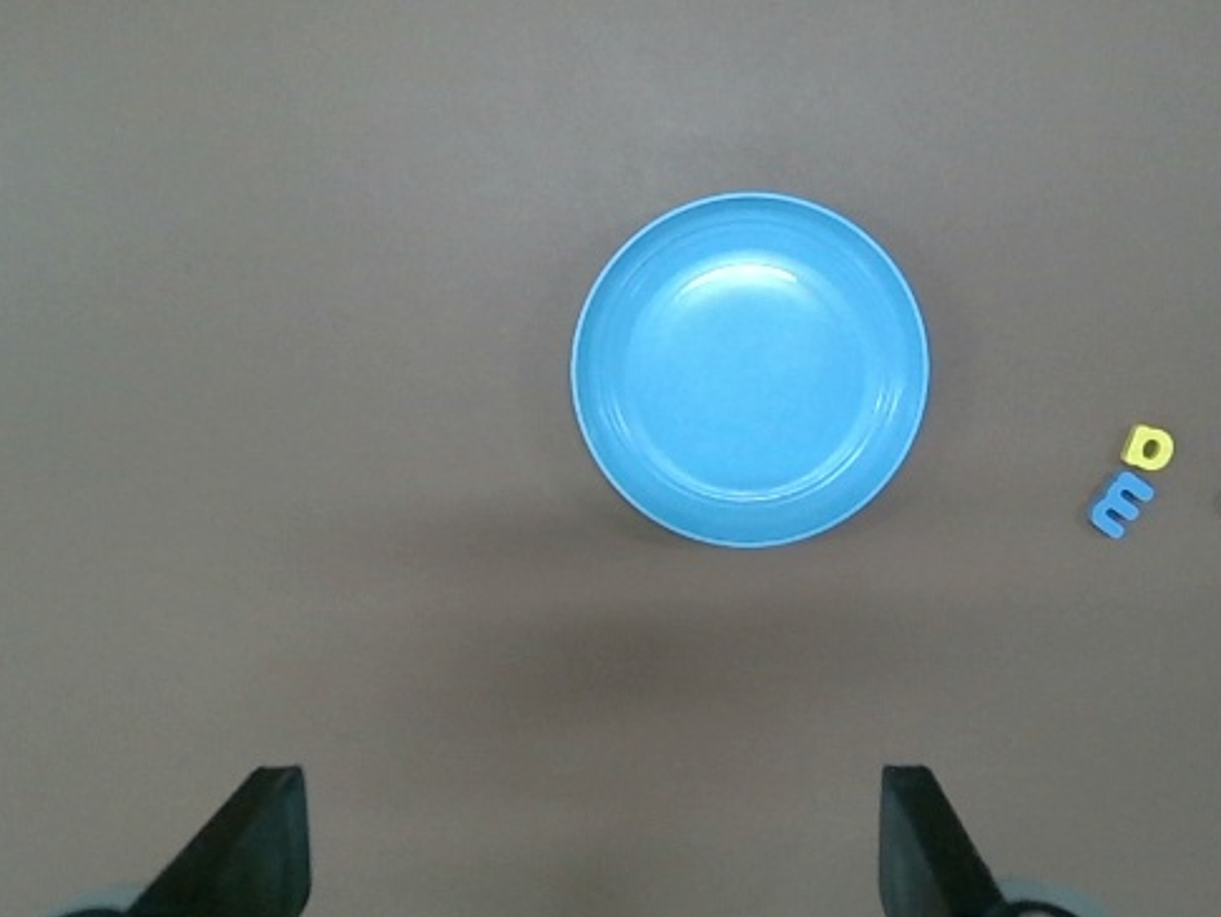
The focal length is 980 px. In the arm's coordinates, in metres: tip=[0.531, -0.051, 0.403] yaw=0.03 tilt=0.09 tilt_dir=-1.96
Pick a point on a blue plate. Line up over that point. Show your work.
Blue plate: pixel (747, 345)
Going straight down, the gripper lands at: (665, 413)
Gap right in the image ~ 0.047 m
Gap up in the image ~ 0.038 m
Image right, in the arm's axes = (cos(yaw), sin(yaw)) = (cos(0.03), sin(0.03)) = (1.000, 0.030)
Image up, in the arm's axes = (-sin(yaw), cos(yaw)) = (-0.030, 1.000)
Move = gap right * image right + gap up * image up = 0.047 * (1.000, 0.030) + 0.038 * (-0.030, 1.000) = (0.046, 0.039) m
New position = tip + move = (0.531, -0.051) + (0.046, 0.039) = (0.577, -0.012) m
Length of the move = sqrt(0.046**2 + 0.039**2) = 0.060 m
Lined up before the move (within 0.02 m)? 0.060 >= 0.02, so no
